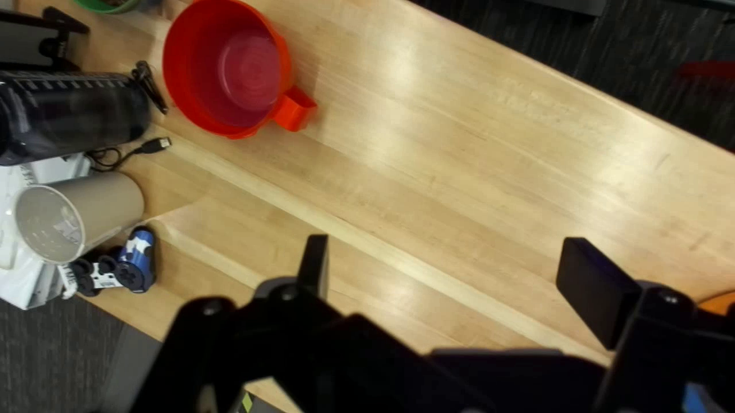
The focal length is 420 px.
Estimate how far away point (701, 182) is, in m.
0.439
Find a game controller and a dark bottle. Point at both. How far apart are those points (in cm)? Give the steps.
Game controller: pixel (126, 267), depth ≈ 59.6 cm
Dark bottle: pixel (69, 115), depth ≈ 43.8 cm
Offset in the image plane ≈ 18.4 cm
Depth offset = 59.6 − 43.8 = 15.8 cm
Total distance = √(offset in the image plane² + depth offset²) = √(18.4² + 15.8²) = 24.3 cm
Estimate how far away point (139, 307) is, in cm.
66.2
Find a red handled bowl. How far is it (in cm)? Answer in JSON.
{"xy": [240, 74], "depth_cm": 50.9}
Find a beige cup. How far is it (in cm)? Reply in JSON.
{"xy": [85, 212], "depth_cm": 49.8}
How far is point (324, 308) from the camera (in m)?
0.108
